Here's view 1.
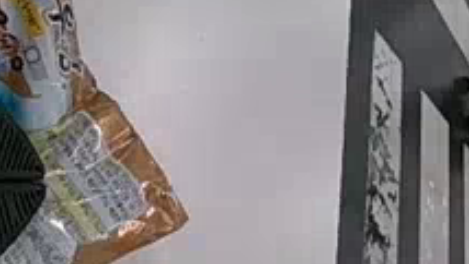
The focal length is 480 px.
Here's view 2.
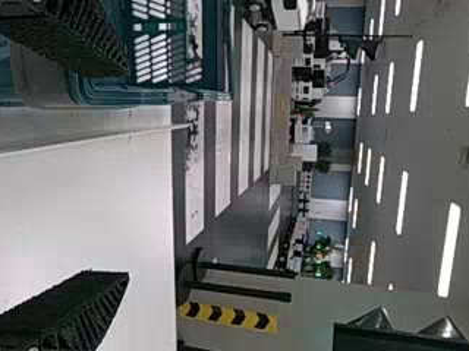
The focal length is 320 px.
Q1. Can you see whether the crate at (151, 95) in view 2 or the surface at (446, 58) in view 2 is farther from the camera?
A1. The surface at (446, 58) in view 2.

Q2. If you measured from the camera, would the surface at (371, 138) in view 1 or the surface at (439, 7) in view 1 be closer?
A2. The surface at (371, 138) in view 1.

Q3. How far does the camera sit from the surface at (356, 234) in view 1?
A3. 6.8ft.

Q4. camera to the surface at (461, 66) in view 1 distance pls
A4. 12.4ft.

